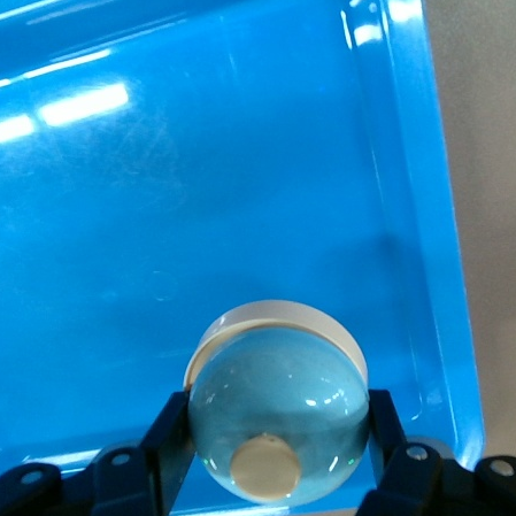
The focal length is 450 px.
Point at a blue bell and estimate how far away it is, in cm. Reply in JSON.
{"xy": [278, 411], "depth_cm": 12.8}
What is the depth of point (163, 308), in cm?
22.2
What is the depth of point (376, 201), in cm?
19.5
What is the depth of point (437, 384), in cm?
20.3
